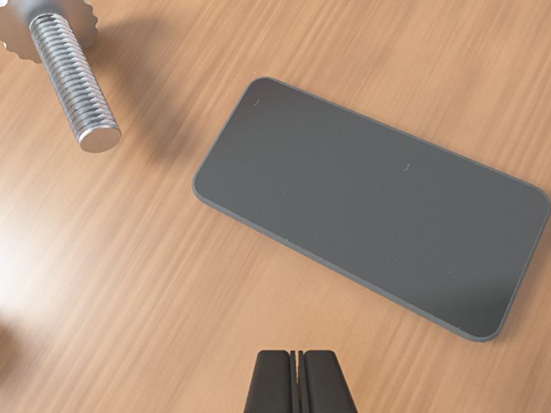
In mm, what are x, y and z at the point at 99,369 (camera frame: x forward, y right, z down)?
(183, -80, 74)

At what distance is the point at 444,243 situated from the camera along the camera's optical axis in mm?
169

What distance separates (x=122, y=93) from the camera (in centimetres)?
21.9

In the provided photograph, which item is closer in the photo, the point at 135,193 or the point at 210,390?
the point at 210,390

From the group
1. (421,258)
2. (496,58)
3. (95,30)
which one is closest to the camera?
(421,258)

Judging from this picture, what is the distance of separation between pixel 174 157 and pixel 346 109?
0.289ft

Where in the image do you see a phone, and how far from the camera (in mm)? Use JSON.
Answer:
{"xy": [376, 206], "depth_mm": 176}

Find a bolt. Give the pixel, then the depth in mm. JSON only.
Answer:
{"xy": [63, 62], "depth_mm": 190}

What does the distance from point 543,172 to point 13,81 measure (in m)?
0.279

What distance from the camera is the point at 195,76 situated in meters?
0.215

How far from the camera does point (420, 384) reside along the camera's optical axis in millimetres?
164

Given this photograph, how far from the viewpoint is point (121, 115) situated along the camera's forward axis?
0.707 ft

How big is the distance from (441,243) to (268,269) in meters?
0.075

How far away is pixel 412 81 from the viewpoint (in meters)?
0.198

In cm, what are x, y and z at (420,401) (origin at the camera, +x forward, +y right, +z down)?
(16.2, 5.8, 7.8)

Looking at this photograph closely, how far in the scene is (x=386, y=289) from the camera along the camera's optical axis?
167 millimetres

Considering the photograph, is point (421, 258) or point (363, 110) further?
point (363, 110)

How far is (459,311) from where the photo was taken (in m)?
0.161

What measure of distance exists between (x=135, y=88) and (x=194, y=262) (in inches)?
4.01
